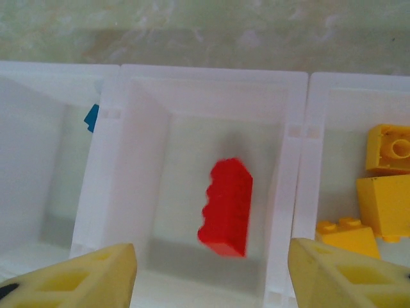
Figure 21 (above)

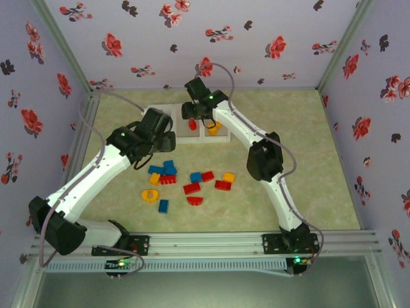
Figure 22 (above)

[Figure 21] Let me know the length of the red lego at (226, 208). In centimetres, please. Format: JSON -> {"answer_cm": 6.8}
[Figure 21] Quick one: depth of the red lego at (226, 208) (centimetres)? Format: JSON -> {"answer_cm": 16.3}
